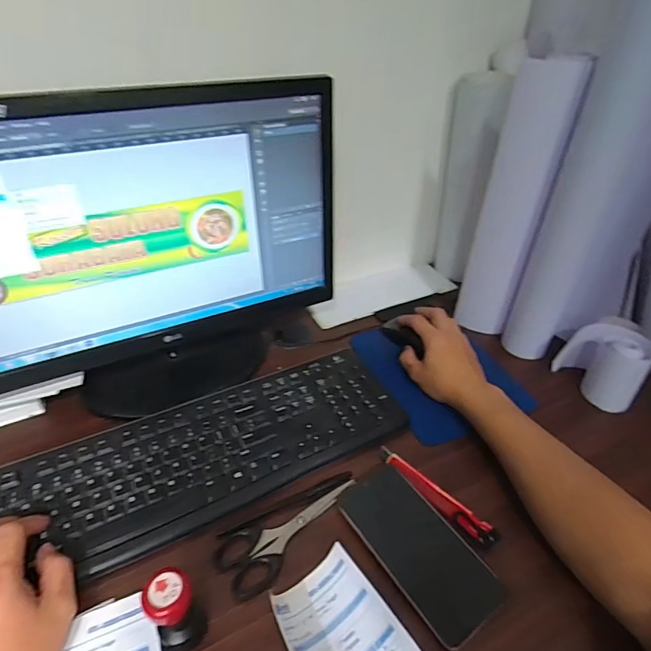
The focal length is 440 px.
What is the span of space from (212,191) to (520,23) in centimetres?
50.6

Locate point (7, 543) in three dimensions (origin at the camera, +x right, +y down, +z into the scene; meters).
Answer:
(-0.246, 0.169, 0.340)

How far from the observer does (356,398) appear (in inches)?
21.41

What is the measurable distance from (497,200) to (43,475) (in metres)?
0.604

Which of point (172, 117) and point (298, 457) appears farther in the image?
point (298, 457)

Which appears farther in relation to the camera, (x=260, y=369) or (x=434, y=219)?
(x=434, y=219)

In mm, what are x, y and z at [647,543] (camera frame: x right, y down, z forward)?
(255, 173, 345)

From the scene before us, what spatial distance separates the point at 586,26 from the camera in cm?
54.4

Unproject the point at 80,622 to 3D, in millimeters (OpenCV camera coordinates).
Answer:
(-199, 242, 357)

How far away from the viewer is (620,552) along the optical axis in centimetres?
35.5

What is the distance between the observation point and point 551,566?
0.408 metres

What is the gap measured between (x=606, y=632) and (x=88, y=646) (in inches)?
16.71

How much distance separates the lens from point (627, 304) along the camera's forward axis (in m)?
0.804

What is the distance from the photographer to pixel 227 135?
0.440 m

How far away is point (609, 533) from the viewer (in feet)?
1.201

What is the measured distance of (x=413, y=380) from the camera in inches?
22.88

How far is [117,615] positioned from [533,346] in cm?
58.3

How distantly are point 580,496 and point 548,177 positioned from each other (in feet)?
1.156

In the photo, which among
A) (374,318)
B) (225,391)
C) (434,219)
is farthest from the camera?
(434,219)

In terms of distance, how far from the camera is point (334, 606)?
1.236 ft

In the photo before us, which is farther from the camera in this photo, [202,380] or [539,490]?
[202,380]

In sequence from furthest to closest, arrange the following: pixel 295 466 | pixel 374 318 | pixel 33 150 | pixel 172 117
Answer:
pixel 374 318 > pixel 295 466 > pixel 172 117 > pixel 33 150

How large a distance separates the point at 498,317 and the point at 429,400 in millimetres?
192
